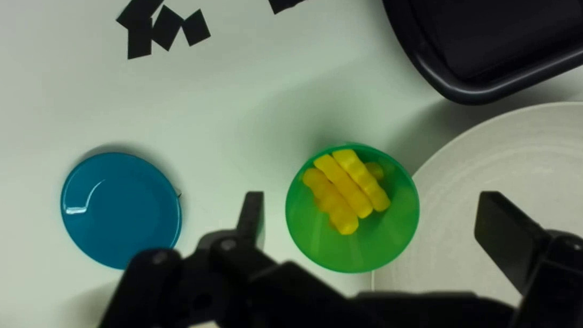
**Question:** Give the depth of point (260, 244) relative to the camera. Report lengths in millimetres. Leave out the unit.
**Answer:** 135

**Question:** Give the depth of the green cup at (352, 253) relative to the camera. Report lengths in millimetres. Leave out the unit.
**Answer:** 248

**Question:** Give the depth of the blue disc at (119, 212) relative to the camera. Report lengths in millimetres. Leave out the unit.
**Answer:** 317

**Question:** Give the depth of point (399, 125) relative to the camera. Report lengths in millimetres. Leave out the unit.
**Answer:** 292

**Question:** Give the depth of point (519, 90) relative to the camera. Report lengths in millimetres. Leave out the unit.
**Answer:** 262

